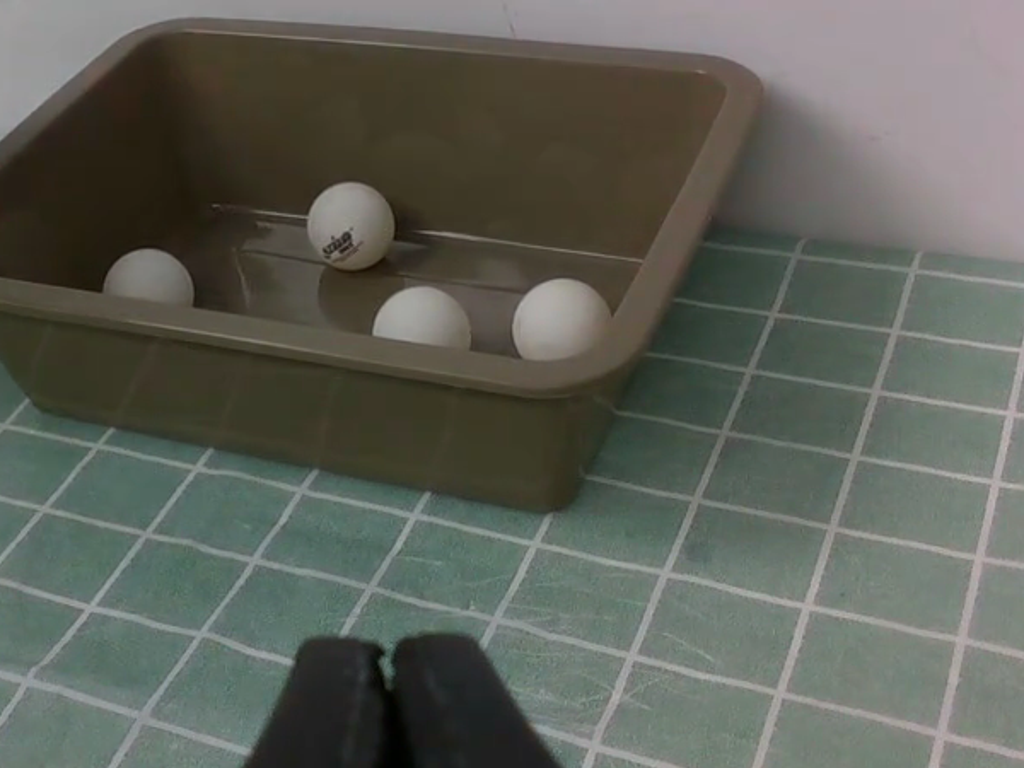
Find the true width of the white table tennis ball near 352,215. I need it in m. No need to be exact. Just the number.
0.04
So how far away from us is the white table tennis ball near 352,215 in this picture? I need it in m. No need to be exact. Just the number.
0.70
